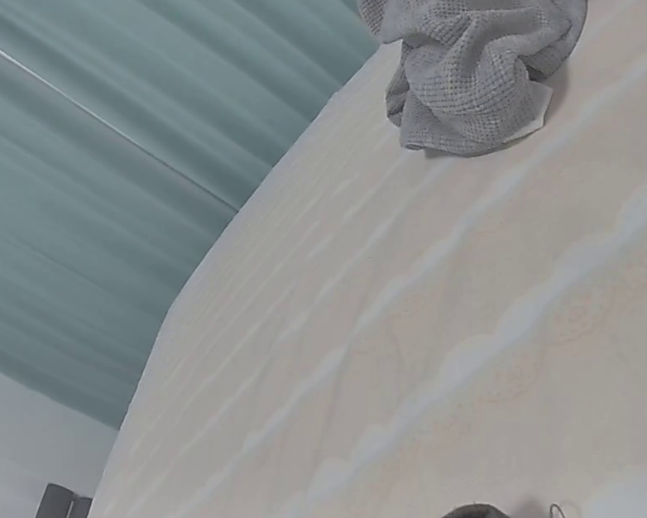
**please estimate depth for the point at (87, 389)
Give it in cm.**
226.2cm.

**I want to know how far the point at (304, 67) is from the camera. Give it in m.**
1.396m.

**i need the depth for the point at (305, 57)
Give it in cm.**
138.0cm.

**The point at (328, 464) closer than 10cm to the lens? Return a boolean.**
False

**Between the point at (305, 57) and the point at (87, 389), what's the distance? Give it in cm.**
205.4cm.

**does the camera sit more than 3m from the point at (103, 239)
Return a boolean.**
False

